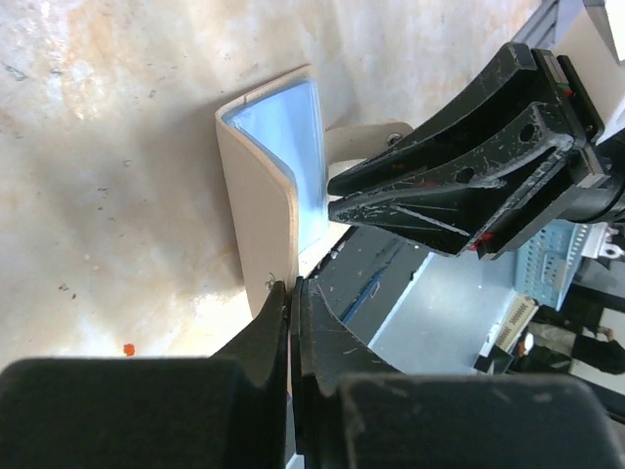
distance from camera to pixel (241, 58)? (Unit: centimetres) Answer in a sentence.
Seen from the camera, pixel (241, 58) lies at a depth of 19.2 centimetres.
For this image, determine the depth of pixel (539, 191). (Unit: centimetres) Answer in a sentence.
In this image, the depth of pixel (539, 191) is roughly 20.4 centimetres.
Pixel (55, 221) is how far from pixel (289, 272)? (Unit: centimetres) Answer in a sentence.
The 3D distance between pixel (289, 272) and pixel (55, 221) comes to 8.6 centimetres.
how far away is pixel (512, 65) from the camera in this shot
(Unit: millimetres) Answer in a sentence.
From the lens, pixel (512, 65) is about 194 millimetres away.
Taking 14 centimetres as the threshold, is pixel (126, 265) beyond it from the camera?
Yes
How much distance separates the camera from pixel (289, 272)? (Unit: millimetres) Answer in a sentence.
The range from the camera to pixel (289, 272) is 137 millimetres.
